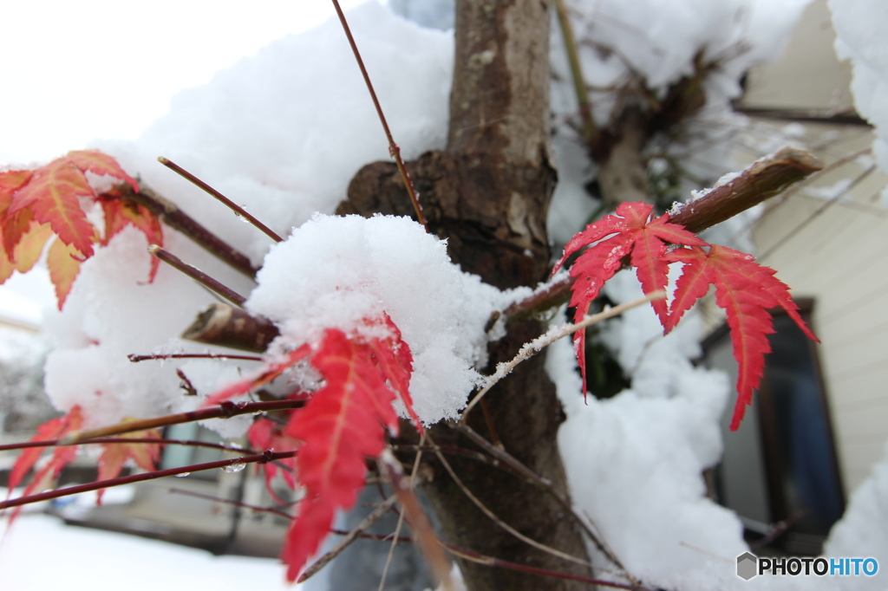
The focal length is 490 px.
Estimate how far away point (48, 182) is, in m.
0.192
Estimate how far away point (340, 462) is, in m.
0.093
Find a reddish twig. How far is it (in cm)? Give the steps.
Pixel: (181, 418)
Edges: (59, 439), (303, 400)
Span in the image = √((303 - 59)² + (439 - 400)²) = 247 px
True span ≈ 6.0 cm
Depth = focal length · true span / span in the image = 490 · 6.0 / 247 = 11.9 cm
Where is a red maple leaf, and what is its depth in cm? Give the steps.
Pixel: (335, 424)
Edges: (287, 576), (385, 315)
Span in the image = √((385 - 287)² + (576 - 315)²) = 279 px
True span ≈ 5.6 cm
Depth = focal length · true span / span in the image = 490 · 5.6 / 279 = 9.8 cm
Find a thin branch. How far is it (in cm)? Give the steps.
Pixel: (700, 215)
Edges: (506, 316), (812, 156)
Span in the image = √((812 - 506)² + (316 - 156)²) = 345 px
True span ≈ 10.7 cm
Depth = focal length · true span / span in the image = 490 · 10.7 / 345 = 15.2 cm
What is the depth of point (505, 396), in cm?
23.3
